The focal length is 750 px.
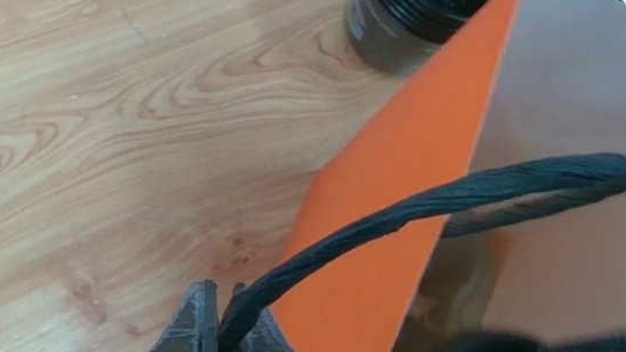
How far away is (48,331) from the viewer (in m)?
0.403

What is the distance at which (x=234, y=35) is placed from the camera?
1.501 feet

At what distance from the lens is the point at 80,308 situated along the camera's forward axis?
16.11 inches

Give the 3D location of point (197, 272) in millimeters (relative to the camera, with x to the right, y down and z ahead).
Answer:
(-68, 56, 427)

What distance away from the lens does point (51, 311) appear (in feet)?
1.331

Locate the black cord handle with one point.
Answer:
(450, 201)

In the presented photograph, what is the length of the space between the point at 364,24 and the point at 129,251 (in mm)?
182

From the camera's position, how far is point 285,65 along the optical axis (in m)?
0.461

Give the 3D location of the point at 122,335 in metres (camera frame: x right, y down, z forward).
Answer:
(-0.108, 0.090, 0.411)

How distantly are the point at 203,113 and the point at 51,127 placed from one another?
90mm

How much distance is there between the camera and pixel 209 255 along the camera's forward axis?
0.430 metres

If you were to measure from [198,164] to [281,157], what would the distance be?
50mm

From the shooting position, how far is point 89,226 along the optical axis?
1.373ft

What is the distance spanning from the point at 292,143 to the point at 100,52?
0.126 meters

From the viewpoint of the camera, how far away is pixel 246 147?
1.463 feet
